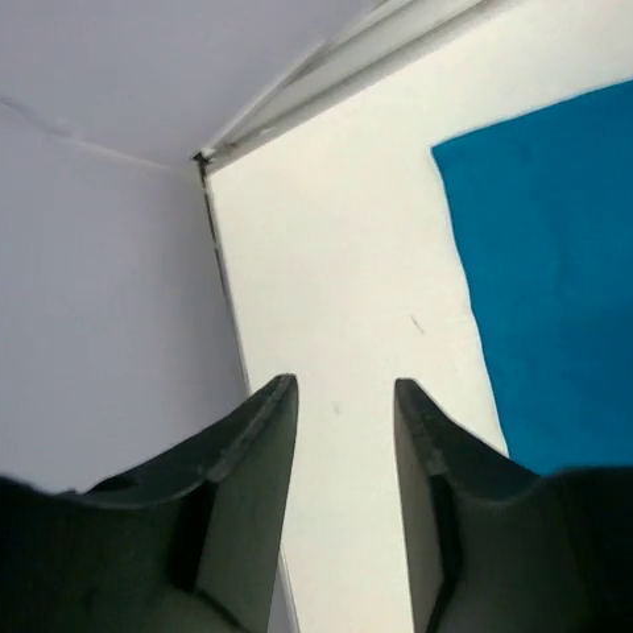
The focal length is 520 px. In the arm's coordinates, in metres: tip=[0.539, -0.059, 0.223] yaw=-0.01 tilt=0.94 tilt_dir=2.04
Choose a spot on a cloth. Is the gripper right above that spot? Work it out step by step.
Cloth: pixel (621, 211)
Going straight down, the gripper lands at: (534, 328)
Error right in the image ≈ 0.048 m
Error up in the image ≈ 0.069 m
Image right, in the arm's axes = (cos(yaw), sin(yaw)) = (cos(-0.01), sin(-0.01)) = (1.000, -0.010)
Image up, in the arm's axes = (-sin(yaw), cos(yaw)) = (0.010, 1.000)
Move = error right × image right + error up × image up = 0.048 × (1.000, -0.010) + 0.069 × (0.010, 1.000) = (0.049, 0.069) m
Goal = tip + move = (0.539, -0.059) + (0.049, 0.069) = (0.588, 0.010) m
Distance to move = √(0.049² + 0.069²) = 0.085 m
Lined up (within 0.02 m)? 0.085 ≥ 0.02, so no
